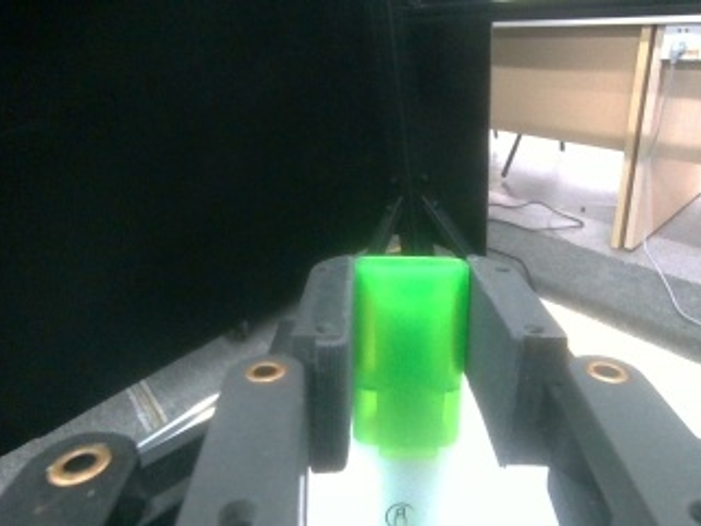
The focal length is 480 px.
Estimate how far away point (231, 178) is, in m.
1.108
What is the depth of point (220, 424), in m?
0.059
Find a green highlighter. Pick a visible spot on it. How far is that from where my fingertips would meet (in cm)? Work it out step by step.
Where the fingertips would meet: at (404, 290), depth: about 11.2 cm
Green highlighter: at (410, 290), depth: about 9.2 cm
Forward = object depth - fingertip depth = 9.2 - 11.2 = -2.0 cm
Right of the fingertips: about 0.0 cm
Down from the fingertips: about -0.1 cm
Total distance = sqrt(forward^2 + right^2 + down^2) = sqrt((-2.0)^2 + 0.0^2 + (-0.1)^2) = 2.0 cm
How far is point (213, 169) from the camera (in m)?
1.073
